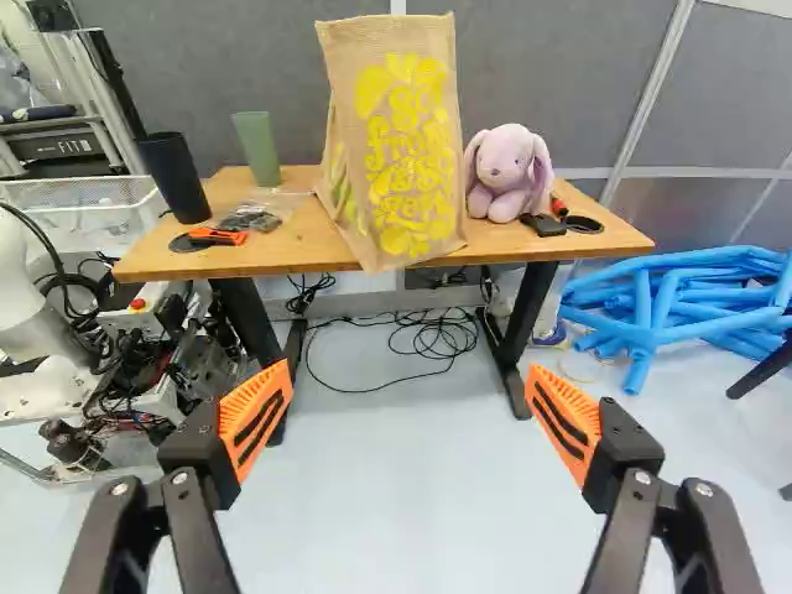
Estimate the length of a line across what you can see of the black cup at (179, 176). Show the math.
Real size: about 7.7 cm
Edge pixels: (157, 185), (195, 171)
Size in the image = sqrt((195 - 157)^2 + (185 - 171)^2) = 40 px
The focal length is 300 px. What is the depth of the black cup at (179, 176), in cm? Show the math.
Depth = focal length * real size / size in the image = 300 * 7.7 / 40 = 57.8 cm
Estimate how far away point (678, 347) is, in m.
1.345
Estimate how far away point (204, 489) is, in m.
0.104
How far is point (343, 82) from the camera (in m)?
0.371
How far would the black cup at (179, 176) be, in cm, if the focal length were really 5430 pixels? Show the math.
Depth = focal length * real size / size in the image = 5430 * 7.7 / 40 = 1045.3 cm
